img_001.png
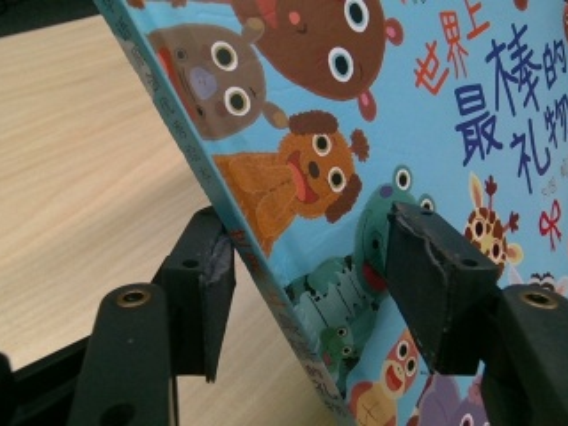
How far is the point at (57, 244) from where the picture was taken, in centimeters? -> 22.6
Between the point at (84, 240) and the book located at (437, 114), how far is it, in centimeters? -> 20.5
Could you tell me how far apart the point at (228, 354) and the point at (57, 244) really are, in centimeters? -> 12.3
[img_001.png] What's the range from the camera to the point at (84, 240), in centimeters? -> 22.9
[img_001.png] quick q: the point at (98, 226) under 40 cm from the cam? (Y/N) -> Y
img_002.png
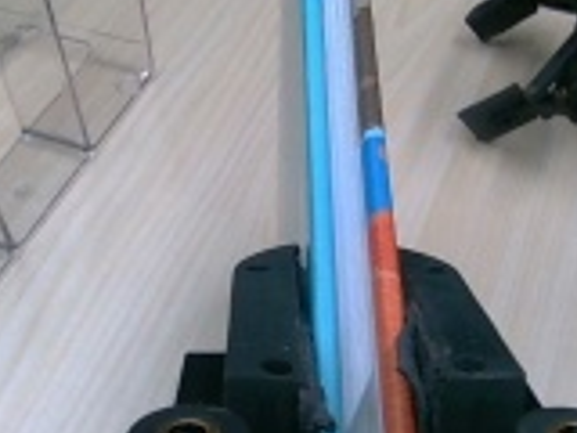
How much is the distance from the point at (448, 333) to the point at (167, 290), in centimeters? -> 32.2
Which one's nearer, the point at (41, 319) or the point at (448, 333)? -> point at (448, 333)
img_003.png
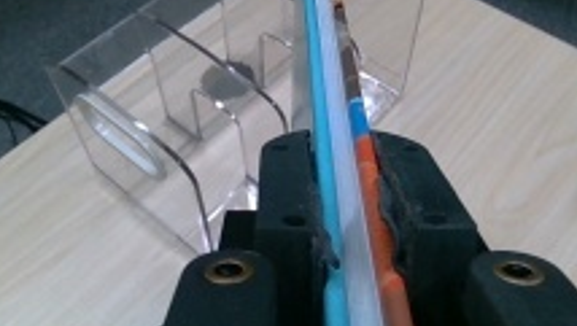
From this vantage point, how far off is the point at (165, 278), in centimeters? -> 43.5
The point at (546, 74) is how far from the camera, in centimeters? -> 54.7
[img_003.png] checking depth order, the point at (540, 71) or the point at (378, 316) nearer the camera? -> point at (378, 316)
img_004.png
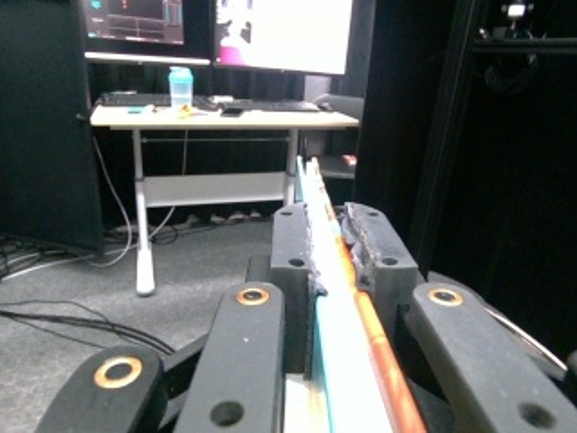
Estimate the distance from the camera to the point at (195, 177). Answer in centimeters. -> 189.7
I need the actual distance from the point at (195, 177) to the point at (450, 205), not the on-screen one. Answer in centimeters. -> 116.2
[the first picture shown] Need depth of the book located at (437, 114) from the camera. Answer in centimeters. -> 12.9
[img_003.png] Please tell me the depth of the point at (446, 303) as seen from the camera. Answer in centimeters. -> 8.2
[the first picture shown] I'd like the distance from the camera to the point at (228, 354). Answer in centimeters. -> 19.3
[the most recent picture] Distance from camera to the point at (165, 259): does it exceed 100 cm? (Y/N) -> Y
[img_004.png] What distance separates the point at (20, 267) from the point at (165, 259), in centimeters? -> 60.4
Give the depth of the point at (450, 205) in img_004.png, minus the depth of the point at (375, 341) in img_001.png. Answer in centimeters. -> 152.1
